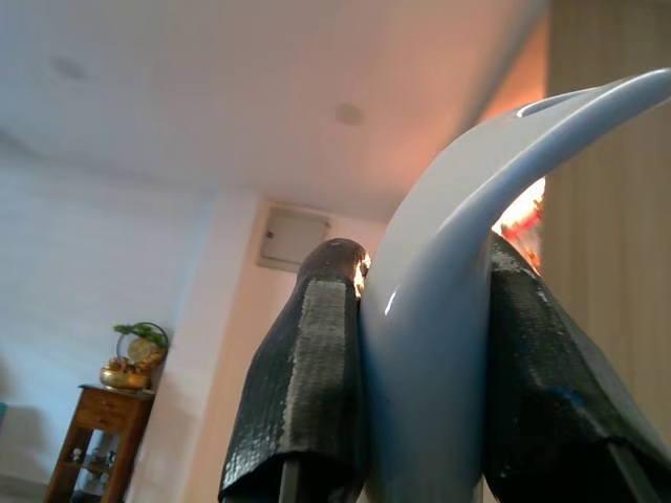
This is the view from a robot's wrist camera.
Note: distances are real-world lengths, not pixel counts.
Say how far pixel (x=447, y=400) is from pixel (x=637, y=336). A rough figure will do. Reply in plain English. Estimated: 99 cm.
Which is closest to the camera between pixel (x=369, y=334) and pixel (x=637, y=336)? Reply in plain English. Looks like pixel (x=369, y=334).
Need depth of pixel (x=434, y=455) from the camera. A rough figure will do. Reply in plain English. Roughly 6 cm from the viewpoint.
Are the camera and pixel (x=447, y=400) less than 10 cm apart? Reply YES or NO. YES
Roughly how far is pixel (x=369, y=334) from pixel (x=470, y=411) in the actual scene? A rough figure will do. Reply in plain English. Close to 2 cm.
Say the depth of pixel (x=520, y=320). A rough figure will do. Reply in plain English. It's roughly 6 cm from the lens.
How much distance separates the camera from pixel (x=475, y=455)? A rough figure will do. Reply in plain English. Estimated at 6 cm.
